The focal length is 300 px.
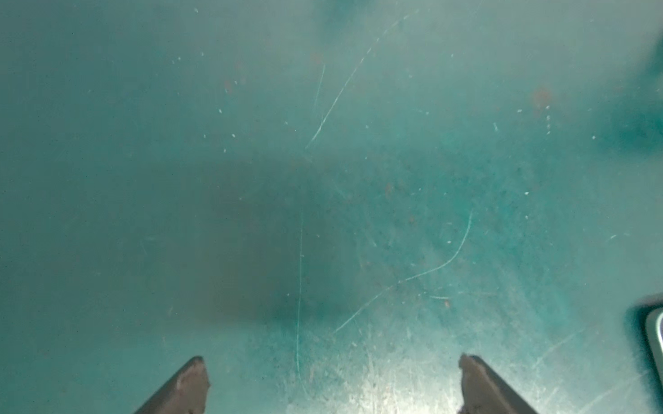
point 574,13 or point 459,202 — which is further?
point 574,13

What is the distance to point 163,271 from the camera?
0.173 metres

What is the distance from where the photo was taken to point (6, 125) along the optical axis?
0.186 metres

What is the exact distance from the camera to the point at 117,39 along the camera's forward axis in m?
0.202

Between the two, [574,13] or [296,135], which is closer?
[296,135]

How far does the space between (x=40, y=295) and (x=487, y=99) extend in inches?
11.62

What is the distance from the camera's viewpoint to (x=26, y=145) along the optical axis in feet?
0.604

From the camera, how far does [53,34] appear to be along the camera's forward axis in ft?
0.658

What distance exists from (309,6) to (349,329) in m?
0.206

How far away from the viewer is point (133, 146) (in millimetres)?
188

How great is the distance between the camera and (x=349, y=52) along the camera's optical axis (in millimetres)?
210

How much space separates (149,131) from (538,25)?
0.283m

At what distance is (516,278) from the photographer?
18.3cm

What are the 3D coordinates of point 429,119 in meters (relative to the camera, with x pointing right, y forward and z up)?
(0.066, 0.203, 0.055)

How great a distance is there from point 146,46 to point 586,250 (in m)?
0.312

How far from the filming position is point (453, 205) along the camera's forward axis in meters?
0.191

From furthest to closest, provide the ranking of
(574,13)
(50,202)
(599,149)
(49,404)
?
(574,13), (599,149), (50,202), (49,404)

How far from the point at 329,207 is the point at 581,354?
17.0 centimetres

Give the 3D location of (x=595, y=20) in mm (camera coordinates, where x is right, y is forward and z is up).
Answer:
(201, 228, 133)

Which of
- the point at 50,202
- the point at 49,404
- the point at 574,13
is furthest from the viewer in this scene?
the point at 574,13

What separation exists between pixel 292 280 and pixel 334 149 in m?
0.081

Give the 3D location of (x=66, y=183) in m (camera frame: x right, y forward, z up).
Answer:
(-0.157, 0.181, 0.013)
